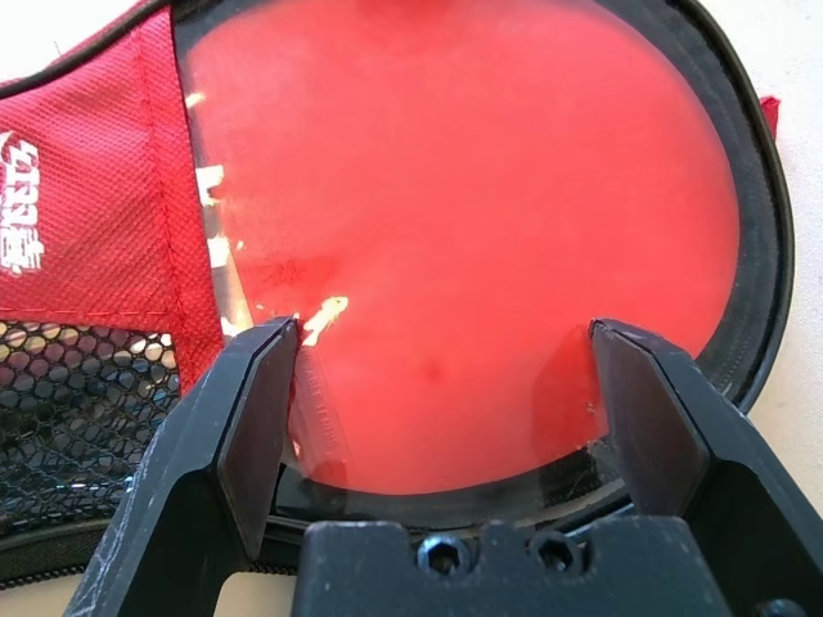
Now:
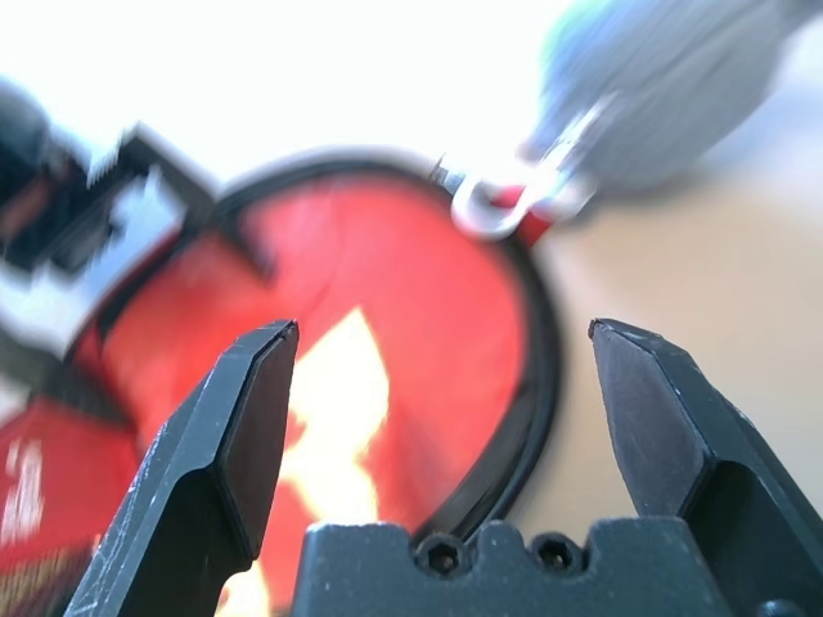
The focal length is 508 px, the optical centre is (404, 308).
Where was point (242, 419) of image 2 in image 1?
on the gripper
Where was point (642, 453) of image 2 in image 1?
on the gripper
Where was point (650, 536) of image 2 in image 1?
on the gripper
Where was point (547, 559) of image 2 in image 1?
on the gripper
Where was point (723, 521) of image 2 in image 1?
on the gripper
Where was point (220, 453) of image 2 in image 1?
on the gripper
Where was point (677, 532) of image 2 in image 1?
on the gripper
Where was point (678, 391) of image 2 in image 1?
on the gripper
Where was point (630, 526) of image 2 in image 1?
on the gripper
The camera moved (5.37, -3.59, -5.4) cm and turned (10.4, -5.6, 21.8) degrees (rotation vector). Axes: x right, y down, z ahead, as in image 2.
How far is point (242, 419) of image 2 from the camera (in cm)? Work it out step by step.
Match in image 1: it moves with the camera, so can't triangulate
Estimated depth: about 8.2 cm
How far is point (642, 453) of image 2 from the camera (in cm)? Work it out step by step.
Match in image 1: it moves with the camera, so can't triangulate
Estimated depth: about 9.8 cm
